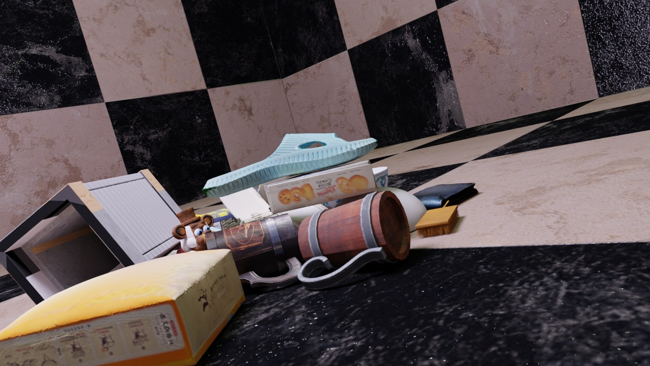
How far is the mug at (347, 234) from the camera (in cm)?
53.3
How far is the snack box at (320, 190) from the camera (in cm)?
66.8
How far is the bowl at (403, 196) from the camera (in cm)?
69.6
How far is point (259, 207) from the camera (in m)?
0.728
